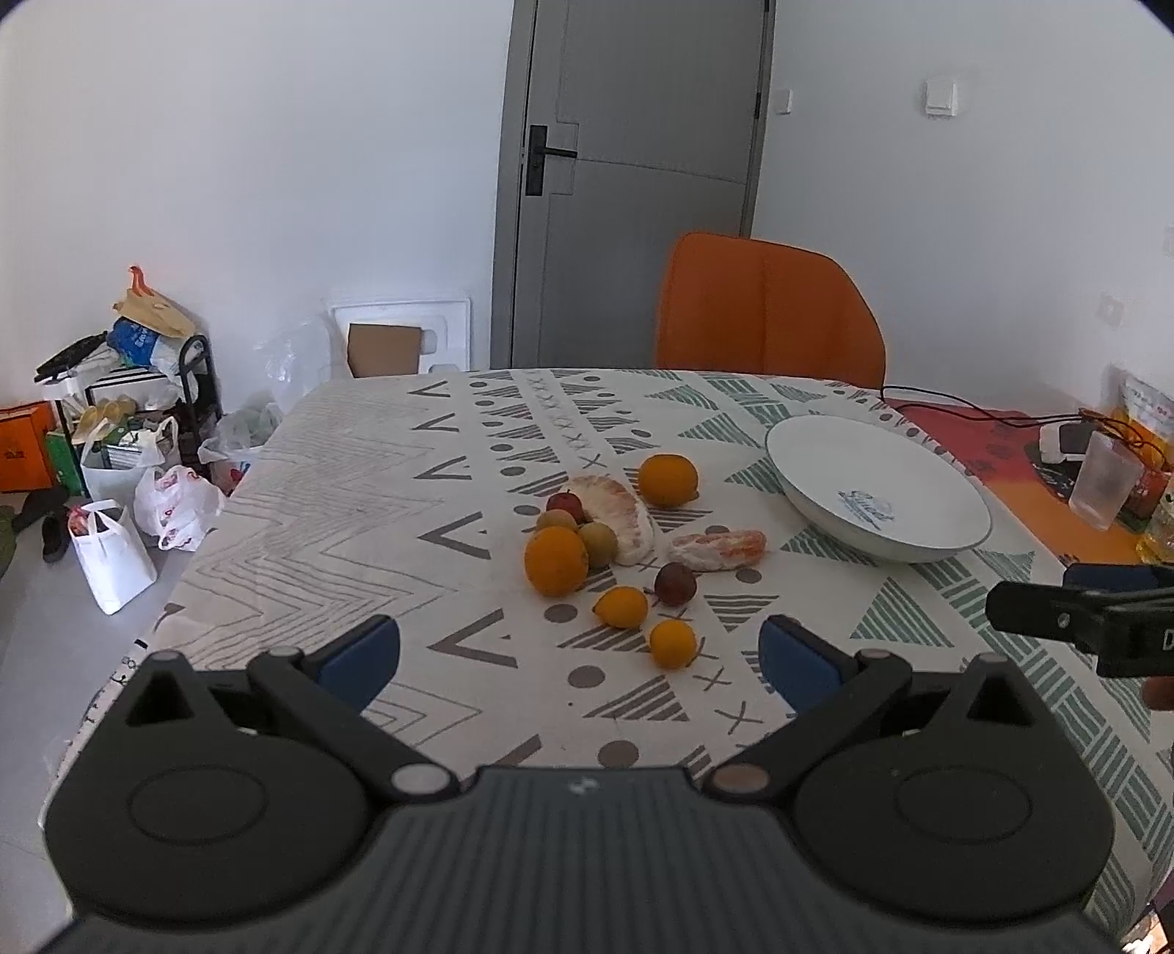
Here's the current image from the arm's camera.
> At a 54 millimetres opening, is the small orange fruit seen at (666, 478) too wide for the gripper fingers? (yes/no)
No.
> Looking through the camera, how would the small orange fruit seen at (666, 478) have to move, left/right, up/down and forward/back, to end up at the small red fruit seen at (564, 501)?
70 millimetres to the left / 15 millimetres down / 25 millimetres back.
